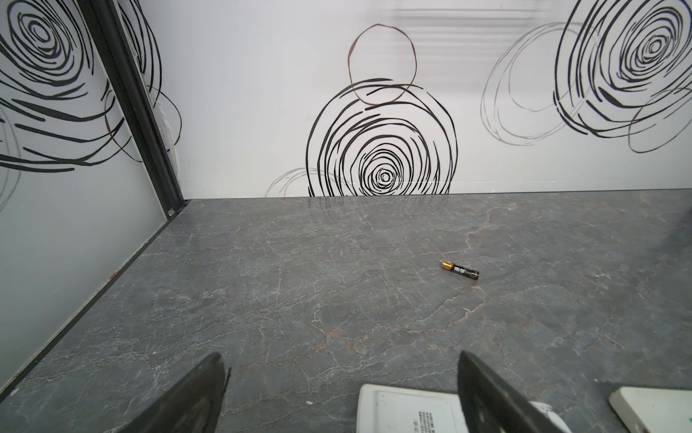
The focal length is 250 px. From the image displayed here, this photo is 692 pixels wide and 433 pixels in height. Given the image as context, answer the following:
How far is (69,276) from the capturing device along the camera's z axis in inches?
11.93

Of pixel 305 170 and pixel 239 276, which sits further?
pixel 305 170

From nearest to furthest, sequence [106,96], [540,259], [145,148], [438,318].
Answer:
1. [438,318]
2. [540,259]
3. [106,96]
4. [145,148]

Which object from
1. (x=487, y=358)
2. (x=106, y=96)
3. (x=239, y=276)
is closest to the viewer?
(x=487, y=358)

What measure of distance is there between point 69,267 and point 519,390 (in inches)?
20.09

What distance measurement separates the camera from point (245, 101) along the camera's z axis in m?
0.453

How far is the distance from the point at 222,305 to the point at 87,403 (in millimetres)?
115

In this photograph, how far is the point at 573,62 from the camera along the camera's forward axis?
45.4 centimetres

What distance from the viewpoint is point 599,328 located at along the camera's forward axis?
0.254 meters

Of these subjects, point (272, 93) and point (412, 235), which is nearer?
point (412, 235)

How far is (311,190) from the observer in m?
0.530

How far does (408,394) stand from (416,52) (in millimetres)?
469

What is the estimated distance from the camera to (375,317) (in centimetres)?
26.1

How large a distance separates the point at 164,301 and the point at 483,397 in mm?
319

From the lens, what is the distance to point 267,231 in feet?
1.277

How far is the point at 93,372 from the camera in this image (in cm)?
20.8

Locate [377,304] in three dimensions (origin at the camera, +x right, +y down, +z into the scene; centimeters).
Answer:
(3.5, 9.2, 27.5)

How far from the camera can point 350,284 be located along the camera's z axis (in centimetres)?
29.9

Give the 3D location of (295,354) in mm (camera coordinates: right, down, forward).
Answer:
(-47, 120, 226)

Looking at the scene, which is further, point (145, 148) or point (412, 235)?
point (145, 148)

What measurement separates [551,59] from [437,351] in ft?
1.703

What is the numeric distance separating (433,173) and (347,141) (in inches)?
7.75

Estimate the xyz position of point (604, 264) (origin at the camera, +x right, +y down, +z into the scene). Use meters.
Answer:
(0.348, 0.060, 0.337)
